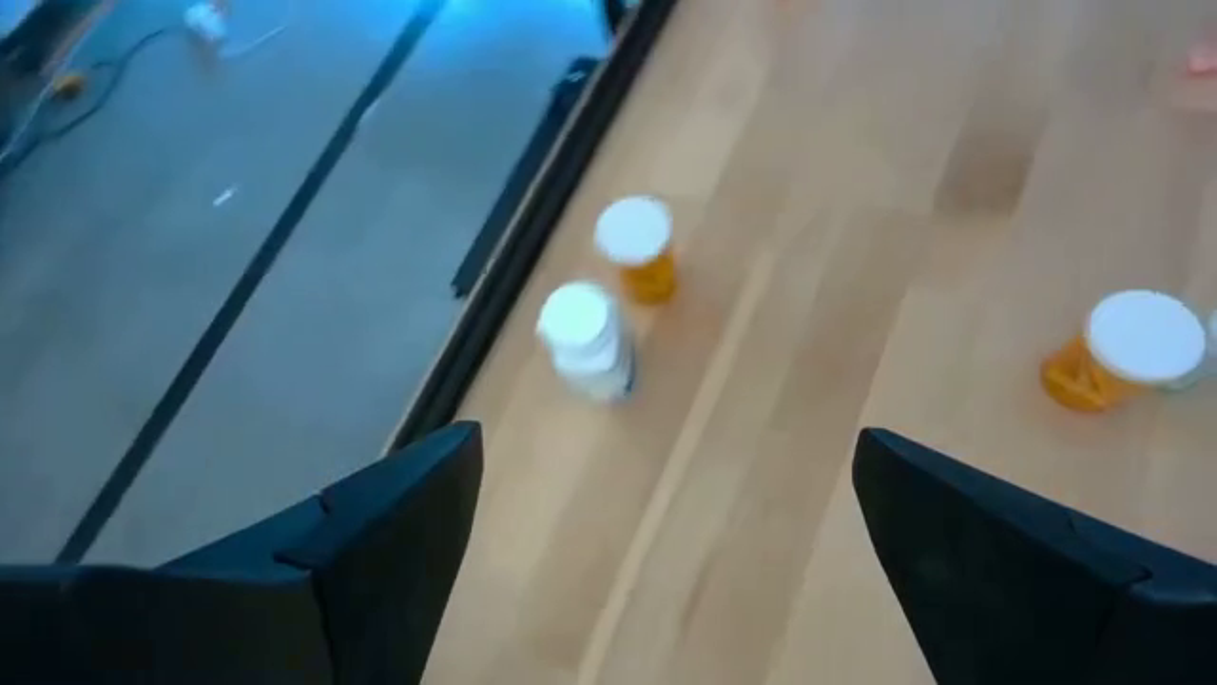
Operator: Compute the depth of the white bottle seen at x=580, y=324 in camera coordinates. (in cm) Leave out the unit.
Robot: 33.4
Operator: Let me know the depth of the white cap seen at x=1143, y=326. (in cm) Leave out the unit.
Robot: 28.5
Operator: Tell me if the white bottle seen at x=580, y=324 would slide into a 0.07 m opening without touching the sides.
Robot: yes
